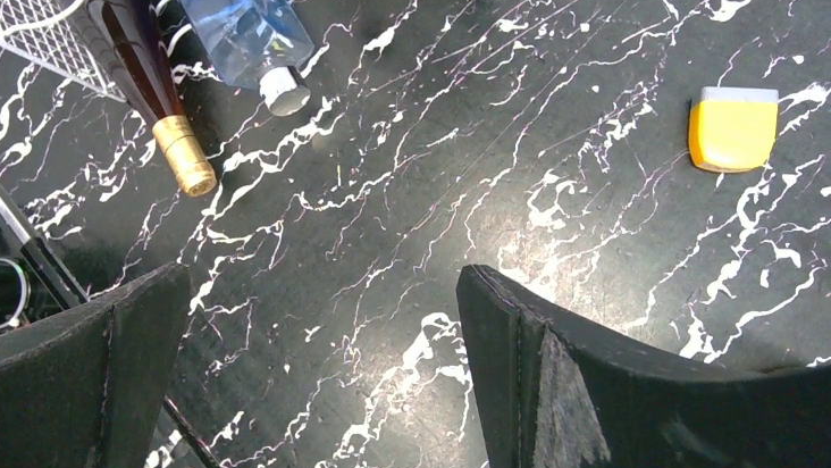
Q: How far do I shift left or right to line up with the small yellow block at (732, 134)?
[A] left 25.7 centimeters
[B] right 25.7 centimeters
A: [B]
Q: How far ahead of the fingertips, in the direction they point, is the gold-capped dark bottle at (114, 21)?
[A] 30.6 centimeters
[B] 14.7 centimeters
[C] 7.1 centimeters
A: [A]
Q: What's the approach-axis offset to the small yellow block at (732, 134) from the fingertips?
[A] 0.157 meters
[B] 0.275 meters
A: [A]
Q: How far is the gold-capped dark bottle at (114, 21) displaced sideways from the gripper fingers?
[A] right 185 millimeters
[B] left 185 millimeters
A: [B]
